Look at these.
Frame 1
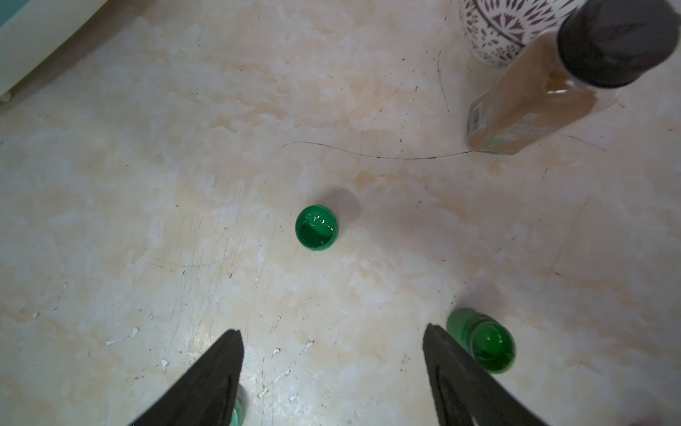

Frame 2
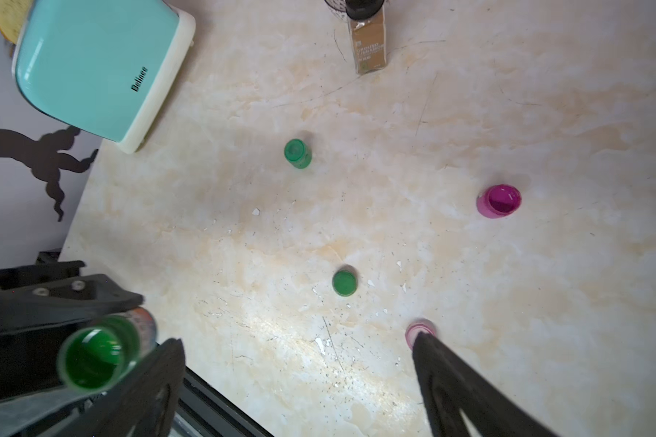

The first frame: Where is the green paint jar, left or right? right
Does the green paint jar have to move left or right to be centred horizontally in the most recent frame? right
